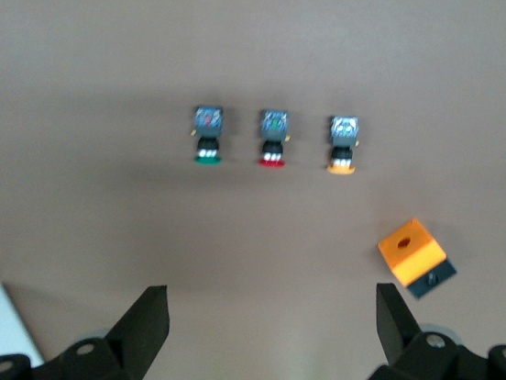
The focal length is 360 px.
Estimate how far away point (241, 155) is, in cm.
51.3
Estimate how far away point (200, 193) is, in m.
0.53
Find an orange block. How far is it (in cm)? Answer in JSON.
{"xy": [410, 251], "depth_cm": 49.1}
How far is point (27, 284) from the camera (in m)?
0.55
